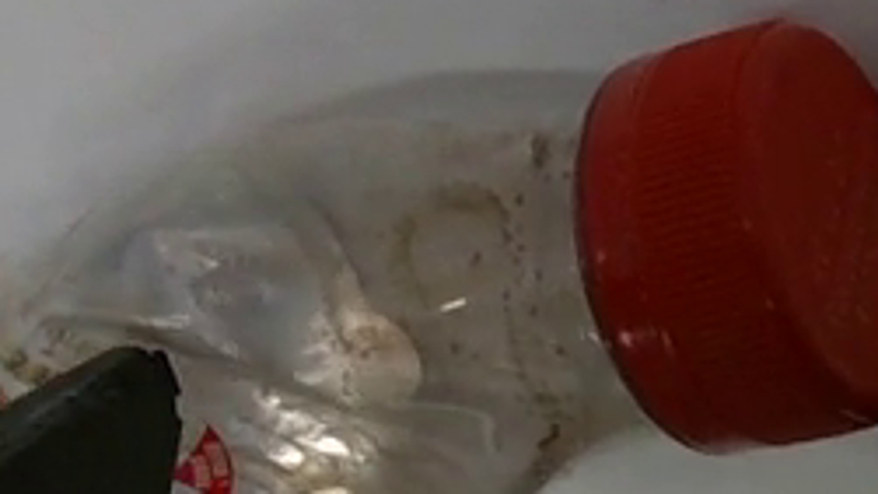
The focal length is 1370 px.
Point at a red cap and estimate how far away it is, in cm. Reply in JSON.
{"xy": [750, 236], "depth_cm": 11.9}
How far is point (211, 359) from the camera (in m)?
0.16
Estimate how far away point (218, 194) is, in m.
0.17
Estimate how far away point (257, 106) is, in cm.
19.7
